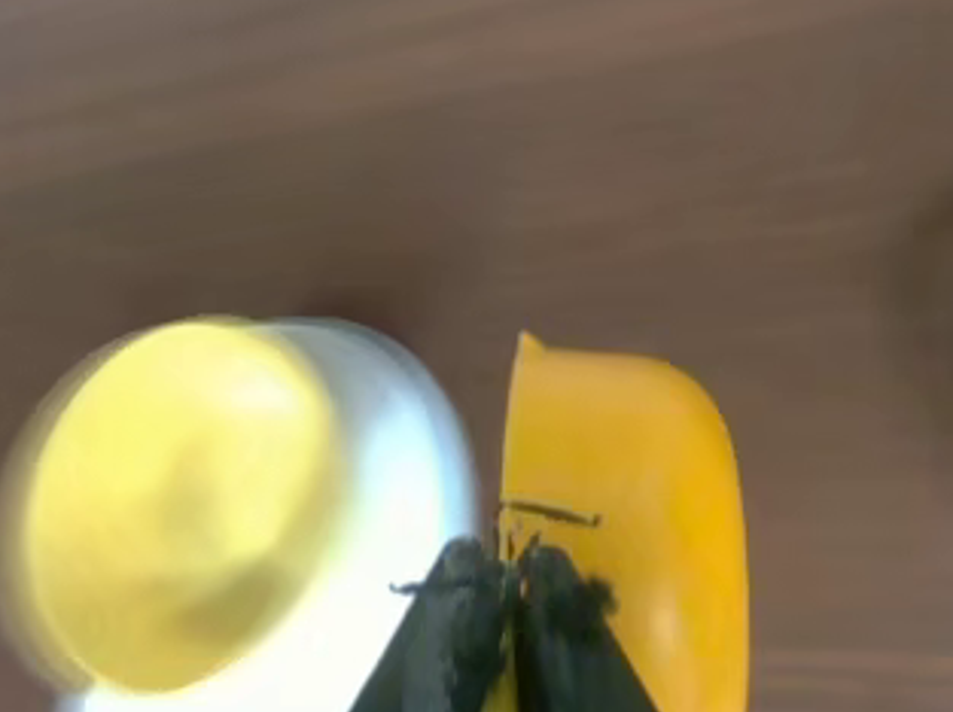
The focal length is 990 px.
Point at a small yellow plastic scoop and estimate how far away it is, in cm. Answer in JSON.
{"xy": [168, 506], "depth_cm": 36.4}
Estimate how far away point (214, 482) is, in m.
0.36
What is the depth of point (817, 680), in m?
0.31
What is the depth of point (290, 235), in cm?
44.8
